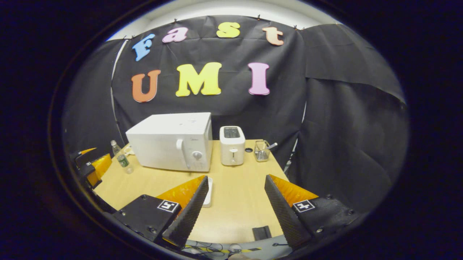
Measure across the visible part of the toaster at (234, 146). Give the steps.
Actual size ≈ 11.3 cm
Edges: (220, 146), (244, 146)
Apparent size = 244 − 220 = 24 px
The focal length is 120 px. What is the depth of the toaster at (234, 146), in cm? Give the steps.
Depth = focal length × actual size ÷ apparent size = 120 × 11.3 ÷ 24 = 56.5 cm
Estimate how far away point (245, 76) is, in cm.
78.9
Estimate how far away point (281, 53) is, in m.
0.685
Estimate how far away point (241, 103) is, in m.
0.876
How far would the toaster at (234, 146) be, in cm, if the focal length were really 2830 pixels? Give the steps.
Depth = focal length × actual size ÷ apparent size = 2830 × 11.3 ÷ 24 = 1332.5 cm
